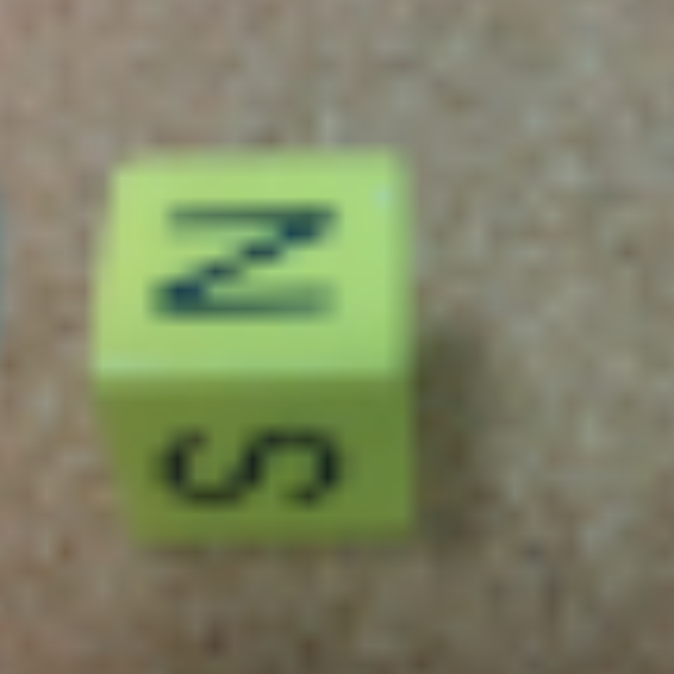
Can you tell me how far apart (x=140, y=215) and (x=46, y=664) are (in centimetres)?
5.5

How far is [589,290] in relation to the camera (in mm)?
271

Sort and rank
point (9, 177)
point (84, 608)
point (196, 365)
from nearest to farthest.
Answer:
1. point (196, 365)
2. point (84, 608)
3. point (9, 177)

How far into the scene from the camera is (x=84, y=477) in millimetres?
256

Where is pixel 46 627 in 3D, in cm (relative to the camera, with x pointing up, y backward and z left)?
(-3.5, -24.2, 3.5)

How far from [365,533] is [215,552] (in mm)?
19

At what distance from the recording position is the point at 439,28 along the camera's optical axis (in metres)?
0.30

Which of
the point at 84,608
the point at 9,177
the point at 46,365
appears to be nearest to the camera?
the point at 84,608

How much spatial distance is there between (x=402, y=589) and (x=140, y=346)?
4.6 centimetres

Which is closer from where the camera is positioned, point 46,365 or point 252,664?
point 252,664

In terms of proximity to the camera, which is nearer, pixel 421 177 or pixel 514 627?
pixel 514 627

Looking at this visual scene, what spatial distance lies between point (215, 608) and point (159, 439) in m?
0.03

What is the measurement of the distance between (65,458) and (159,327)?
0.04 meters

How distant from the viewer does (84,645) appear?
0.24 m

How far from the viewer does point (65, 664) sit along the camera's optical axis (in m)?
0.24

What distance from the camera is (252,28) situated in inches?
12.07

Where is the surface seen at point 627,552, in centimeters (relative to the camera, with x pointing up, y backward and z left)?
(-2.7, -24.4, -3.6)

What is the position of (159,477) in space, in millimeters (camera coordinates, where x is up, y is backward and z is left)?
(-17, -236, 21)

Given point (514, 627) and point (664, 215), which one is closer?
point (514, 627)

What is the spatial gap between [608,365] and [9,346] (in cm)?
8.0

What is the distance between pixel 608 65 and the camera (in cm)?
29.8

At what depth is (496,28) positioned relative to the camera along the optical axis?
0.30 meters

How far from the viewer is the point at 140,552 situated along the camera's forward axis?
9.76 inches
